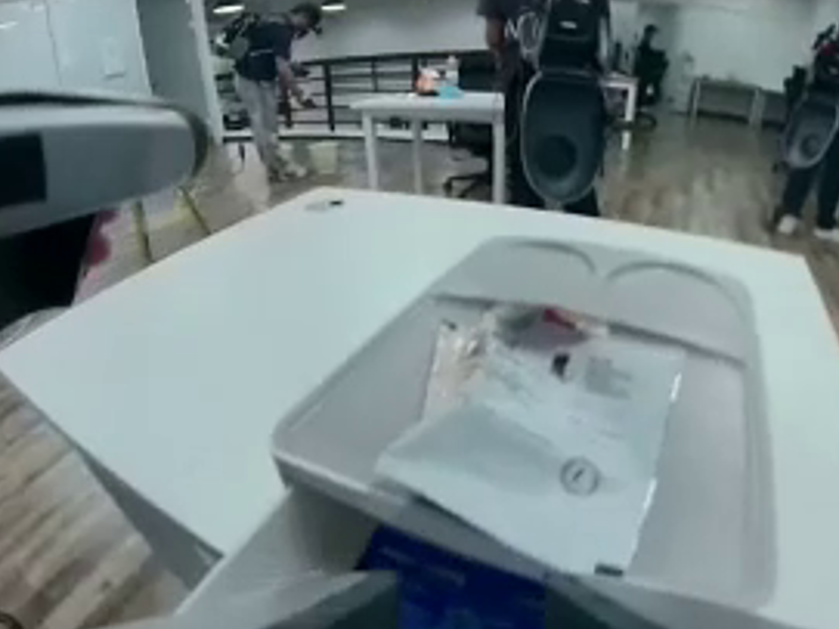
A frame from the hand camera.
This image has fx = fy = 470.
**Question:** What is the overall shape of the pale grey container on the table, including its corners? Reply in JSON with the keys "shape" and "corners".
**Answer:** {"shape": "rectangular", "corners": "rounded"}

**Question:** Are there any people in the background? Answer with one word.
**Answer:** Yes

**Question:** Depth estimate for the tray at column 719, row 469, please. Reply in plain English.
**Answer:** 0.168 m, roughly.

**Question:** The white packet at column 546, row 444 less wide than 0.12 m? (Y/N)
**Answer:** Y

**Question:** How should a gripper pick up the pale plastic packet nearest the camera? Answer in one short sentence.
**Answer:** Pinch it gently by an edge so the thin plastic doesn't tear.

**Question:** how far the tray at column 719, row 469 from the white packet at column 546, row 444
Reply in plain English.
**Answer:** Roughly 0.071 m in a straight line.

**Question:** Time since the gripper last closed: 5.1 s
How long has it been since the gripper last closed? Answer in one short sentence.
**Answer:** It has been 5.1 s since the gripper last closed.

